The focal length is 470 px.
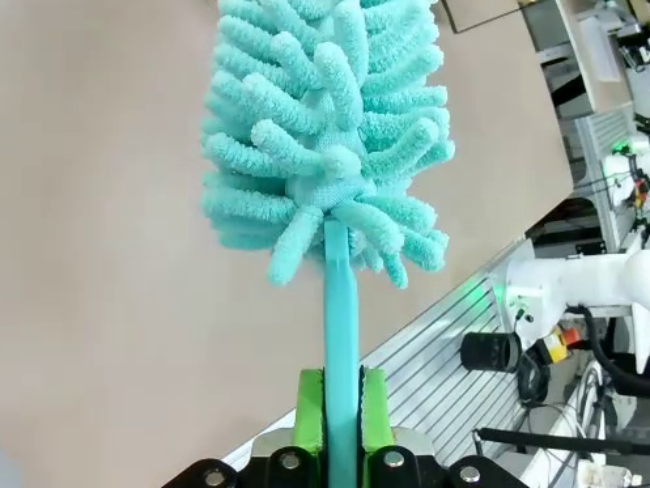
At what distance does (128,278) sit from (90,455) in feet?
0.508

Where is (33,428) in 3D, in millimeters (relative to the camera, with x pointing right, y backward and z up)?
(-230, -304, -143)

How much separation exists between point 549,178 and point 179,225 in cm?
84.1

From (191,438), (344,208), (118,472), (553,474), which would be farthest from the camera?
(553,474)

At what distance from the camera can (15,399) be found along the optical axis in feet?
0.979

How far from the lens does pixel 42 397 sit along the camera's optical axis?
31.3 centimetres

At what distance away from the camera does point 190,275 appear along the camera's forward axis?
16.27 inches

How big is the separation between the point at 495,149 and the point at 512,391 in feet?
1.982

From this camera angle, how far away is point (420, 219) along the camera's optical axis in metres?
0.139

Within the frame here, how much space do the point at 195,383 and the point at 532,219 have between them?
728 millimetres

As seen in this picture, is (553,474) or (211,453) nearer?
(211,453)

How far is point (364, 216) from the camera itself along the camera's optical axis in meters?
0.131

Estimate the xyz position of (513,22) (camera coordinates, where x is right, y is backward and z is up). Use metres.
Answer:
(0.434, -0.956, 0.512)

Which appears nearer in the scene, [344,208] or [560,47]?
[344,208]

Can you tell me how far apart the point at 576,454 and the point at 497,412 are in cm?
31.8

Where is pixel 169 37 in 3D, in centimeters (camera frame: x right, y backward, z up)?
(-15.0, -41.7, 20.3)

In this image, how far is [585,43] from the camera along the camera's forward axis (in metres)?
1.736

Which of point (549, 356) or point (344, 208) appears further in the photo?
point (549, 356)

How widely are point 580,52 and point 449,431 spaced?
1.632m

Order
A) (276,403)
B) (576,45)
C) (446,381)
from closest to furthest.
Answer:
1. (276,403)
2. (446,381)
3. (576,45)

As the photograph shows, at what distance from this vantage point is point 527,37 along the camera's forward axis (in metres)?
1.001

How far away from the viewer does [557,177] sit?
99.3 centimetres

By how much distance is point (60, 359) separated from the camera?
329 mm
